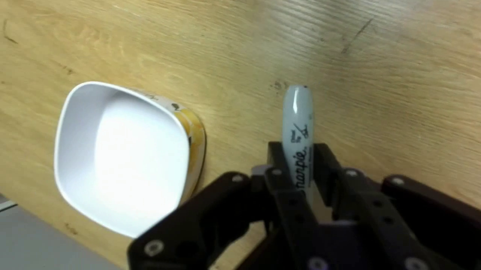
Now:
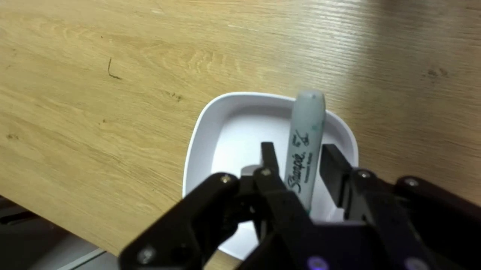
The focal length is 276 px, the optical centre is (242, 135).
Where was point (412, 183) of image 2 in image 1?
on the gripper
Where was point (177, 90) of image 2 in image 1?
[68, 64]
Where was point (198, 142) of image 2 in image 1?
[69, 122]
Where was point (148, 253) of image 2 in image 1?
on the gripper
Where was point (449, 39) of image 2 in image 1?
[294, 56]
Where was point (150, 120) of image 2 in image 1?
[44, 89]
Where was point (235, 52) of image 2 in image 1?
[119, 35]
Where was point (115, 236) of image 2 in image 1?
[19, 189]
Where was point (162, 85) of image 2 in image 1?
[54, 56]
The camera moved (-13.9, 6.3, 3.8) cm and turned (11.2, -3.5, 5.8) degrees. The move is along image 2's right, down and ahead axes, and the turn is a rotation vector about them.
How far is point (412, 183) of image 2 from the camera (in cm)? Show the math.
Match in image 1: it moves with the camera, so can't triangulate
Estimated depth ≈ 11.7 cm
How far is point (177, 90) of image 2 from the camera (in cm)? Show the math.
Match in image 1: (68, 64)
Lens distortion: small
Corrected for the turn = (68, 64) rotated by (-11.2, 3.5, -5.8) degrees = (91, 137)
Parallax in x = 91 - 177 = -86 px
Pixels from centre = 91 - 242 = -151 px
Depth = (focal length · move right - pixels from centre · move ahead) / parallax = (276 · (-13.9) - (-151) · 3.8) / (-86) = (-3836.4 - (-573.8)) / (-86) = -3262.6 / (-86) = 37.9 cm
